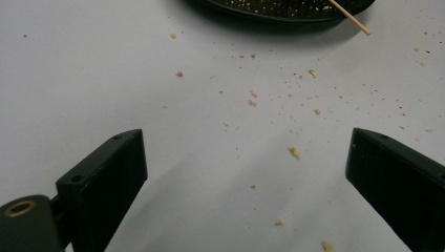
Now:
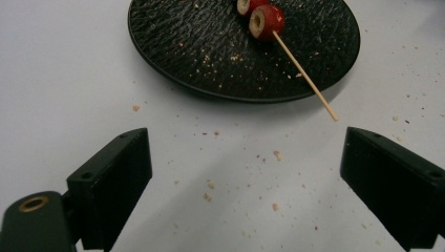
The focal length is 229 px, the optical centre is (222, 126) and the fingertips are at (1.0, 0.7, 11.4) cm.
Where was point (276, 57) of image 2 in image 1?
out of view
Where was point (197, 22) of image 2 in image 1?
out of view
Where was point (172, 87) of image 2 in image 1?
[207, 20]
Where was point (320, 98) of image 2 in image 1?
[352, 19]
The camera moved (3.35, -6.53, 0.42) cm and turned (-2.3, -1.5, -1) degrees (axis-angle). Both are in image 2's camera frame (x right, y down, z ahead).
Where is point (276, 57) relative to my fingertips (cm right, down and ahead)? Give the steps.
Match in image 1: out of view, so can't triangulate
Depth ≈ 19.7 cm
Right of the camera = (x - centre x) * depth / focal length = (276 - 222) * 19.7 / 229 = 4.6 cm
Down from the camera = (y - centre y) * depth / focal length = (57 - 126) * 19.7 / 229 = -5.9 cm
From the fingertips = (right, down, depth) - fingertips = (4.6, -5.9, 19.7) - (1.0, 0.7, 11.4) = (3.6, -6.6, 8.3) cm
Would closing now pinch that exact spot? no
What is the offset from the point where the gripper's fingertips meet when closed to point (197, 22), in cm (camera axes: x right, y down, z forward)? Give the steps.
Match in image 1: out of view, so can't triangulate
Depth ≈ 21.4 cm
Right of the camera = (x - centre x) * depth / focal length = (197 - 222) * 21.4 / 229 = -2.3 cm
Down from the camera = (y - centre y) * depth / focal length = (22 - 126) * 21.4 / 229 = -9.7 cm
From the fingertips = (right, down, depth) - fingertips = (-2.3, -9.7, 21.4) - (1.0, 0.7, 11.4) = (-3.3, -10.4, 10.0) cm
Would closing now pinch that exact spot? no
